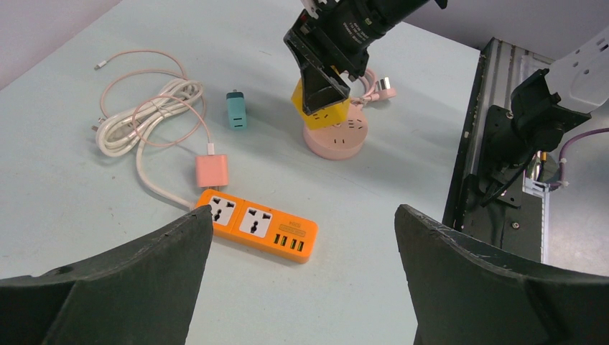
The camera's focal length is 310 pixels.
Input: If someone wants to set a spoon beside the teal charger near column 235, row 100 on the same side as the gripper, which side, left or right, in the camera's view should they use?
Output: right
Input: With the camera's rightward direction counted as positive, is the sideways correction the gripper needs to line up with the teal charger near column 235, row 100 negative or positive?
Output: negative
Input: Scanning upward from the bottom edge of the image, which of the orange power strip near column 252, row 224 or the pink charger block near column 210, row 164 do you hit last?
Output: the pink charger block
